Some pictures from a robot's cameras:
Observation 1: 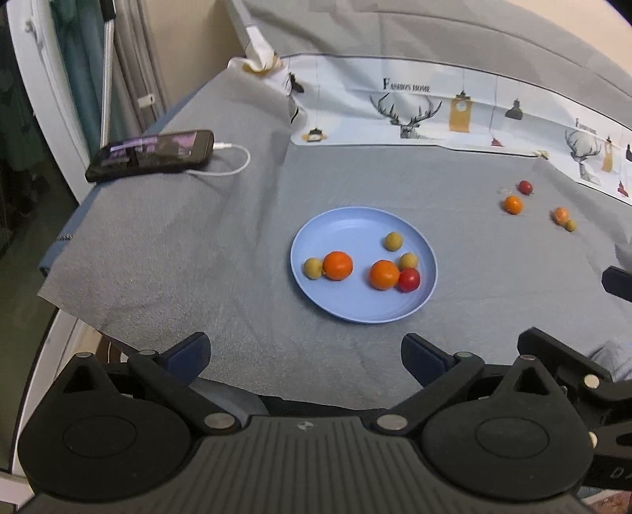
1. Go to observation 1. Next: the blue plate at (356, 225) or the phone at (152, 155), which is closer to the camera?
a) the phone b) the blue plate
a)
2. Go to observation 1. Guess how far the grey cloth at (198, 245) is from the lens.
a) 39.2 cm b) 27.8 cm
b)
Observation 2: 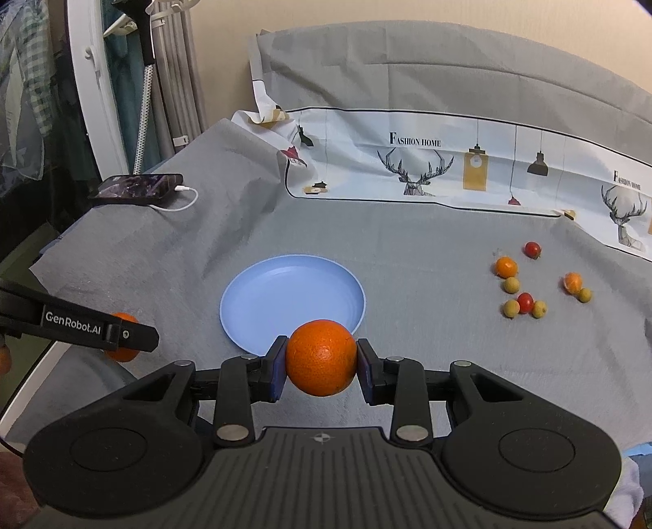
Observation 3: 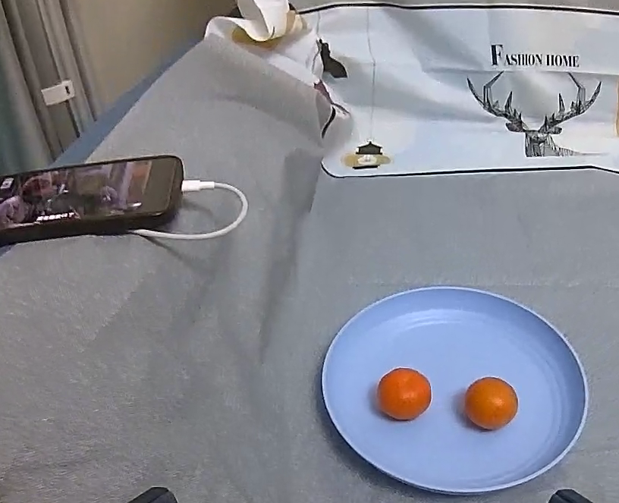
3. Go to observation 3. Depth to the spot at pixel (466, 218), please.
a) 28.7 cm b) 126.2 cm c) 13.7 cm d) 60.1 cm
d)
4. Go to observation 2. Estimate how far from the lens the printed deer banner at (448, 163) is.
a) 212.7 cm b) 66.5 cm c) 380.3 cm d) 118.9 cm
b)
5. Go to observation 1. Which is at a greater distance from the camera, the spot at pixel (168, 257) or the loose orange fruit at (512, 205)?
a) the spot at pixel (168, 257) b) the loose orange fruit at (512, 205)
b)
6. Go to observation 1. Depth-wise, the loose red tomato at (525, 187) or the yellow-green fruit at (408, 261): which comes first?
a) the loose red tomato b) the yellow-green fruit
b)
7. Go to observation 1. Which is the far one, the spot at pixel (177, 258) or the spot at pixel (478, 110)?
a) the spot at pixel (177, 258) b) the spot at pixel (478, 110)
b)
